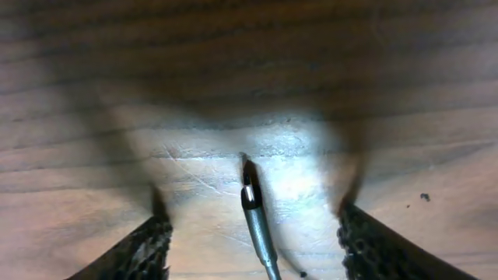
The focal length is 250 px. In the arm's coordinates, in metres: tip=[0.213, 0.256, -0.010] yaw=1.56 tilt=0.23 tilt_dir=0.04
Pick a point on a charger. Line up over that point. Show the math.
Charger: pixel (254, 210)
Where the gripper would land: (246, 222)
Offset right in the picture ≈ 0.003 m
Offset up in the picture ≈ 0.021 m
Picture right, in the arm's axes = (cos(yaw), sin(yaw)) = (cos(1.56), sin(1.56)) = (0.011, 1.000)
Picture up, in the arm's axes = (-sin(yaw), cos(yaw)) = (-1.000, 0.011)
Move = offset right × picture right + offset up × picture up = 0.003 × (0.011, 1.000) + 0.021 × (-1.000, 0.011) = (-0.021, 0.003) m
New position = tip + move = (0.213, 0.256) + (-0.021, 0.003) = (0.192, 0.259) m
Distance to move = √((-0.021)² + 0.003²) = 0.021 m
Lined up before moving (within 0.02 m)? 0.021 ≥ 0.02, so no
